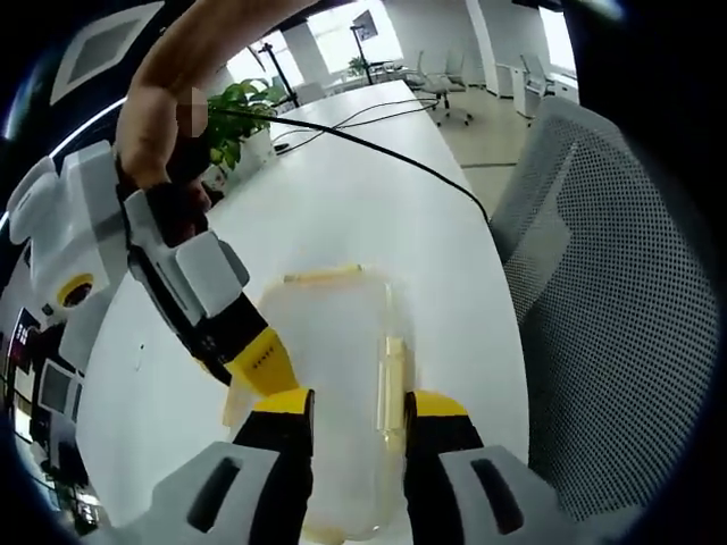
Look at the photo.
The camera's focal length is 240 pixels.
Is the distance from the camera to the white table at pixel [375, 204] greater than the distance to the yellow latch at pixel [324, 274]?
[a] No
[b] Yes
[b] Yes
From the camera's point of view, which is nearer: the potted plant at pixel [231, 130] or the surface at [373, 269]?
[a] the surface at [373, 269]
[b] the potted plant at pixel [231, 130]
[a] the surface at [373, 269]
camera to the surface at [484, 132] distance pls
[a] 2053 mm
[b] 1330 mm
[c] 3170 mm
[a] 2053 mm
From where the camera is, is the surface at [358, 401] the more distant one compared to the surface at [425, 439]?
[a] Yes
[b] No
[a] Yes
